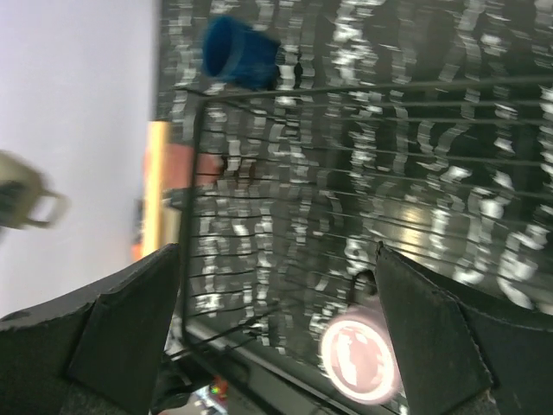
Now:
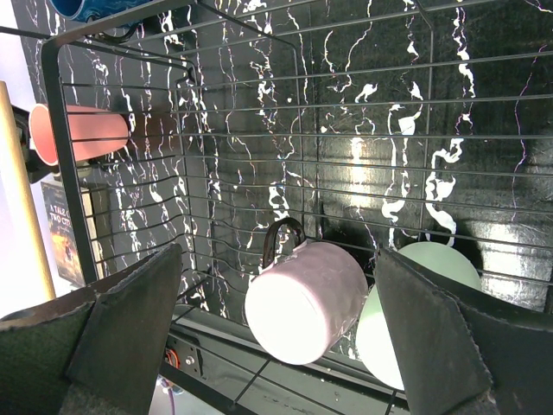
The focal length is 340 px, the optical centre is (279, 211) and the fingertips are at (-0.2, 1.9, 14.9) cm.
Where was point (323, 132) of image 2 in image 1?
[407, 200]
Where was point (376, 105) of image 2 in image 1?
[461, 185]
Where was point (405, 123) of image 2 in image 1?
[485, 204]
